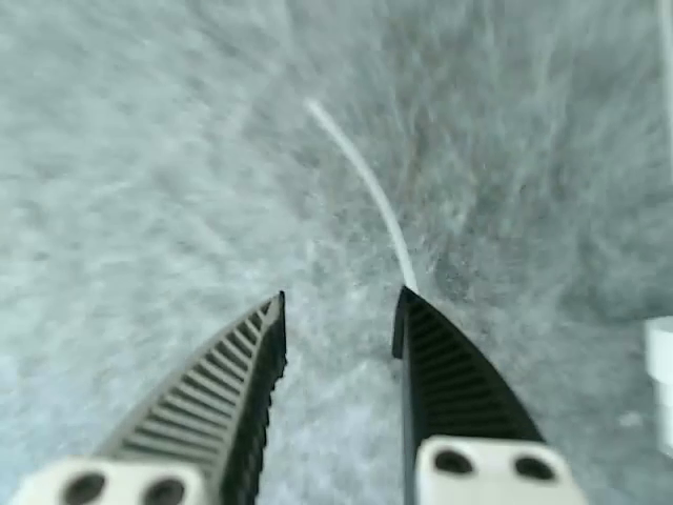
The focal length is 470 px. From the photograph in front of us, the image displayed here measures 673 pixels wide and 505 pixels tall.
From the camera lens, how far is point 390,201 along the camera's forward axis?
157 mm

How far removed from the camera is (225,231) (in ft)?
0.554

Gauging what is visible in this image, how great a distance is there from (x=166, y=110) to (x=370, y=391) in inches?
4.82

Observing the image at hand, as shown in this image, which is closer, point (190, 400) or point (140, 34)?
point (190, 400)

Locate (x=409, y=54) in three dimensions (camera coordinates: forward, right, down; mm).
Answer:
(150, 24, -64)

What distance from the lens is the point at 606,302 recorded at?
0.497 ft

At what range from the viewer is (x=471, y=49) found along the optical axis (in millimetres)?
146

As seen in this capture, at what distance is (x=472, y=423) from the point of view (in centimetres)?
8.5

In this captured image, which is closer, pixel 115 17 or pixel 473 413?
pixel 473 413

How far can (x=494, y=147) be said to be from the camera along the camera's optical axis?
0.492 ft

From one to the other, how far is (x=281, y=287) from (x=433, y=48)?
3.66 inches

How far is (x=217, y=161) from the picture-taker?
0.165 meters

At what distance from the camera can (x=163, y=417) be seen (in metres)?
0.089

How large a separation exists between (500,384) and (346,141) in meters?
0.093

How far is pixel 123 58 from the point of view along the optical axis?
6.56 inches

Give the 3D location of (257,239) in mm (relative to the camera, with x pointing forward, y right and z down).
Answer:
(167, -27, -6)

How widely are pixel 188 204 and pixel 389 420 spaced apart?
0.105 metres

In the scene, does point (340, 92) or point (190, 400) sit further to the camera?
point (340, 92)

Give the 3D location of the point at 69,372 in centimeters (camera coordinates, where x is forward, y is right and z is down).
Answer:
(19.0, -10.5, 4.7)

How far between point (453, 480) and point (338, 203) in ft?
0.344

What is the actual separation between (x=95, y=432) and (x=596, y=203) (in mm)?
203
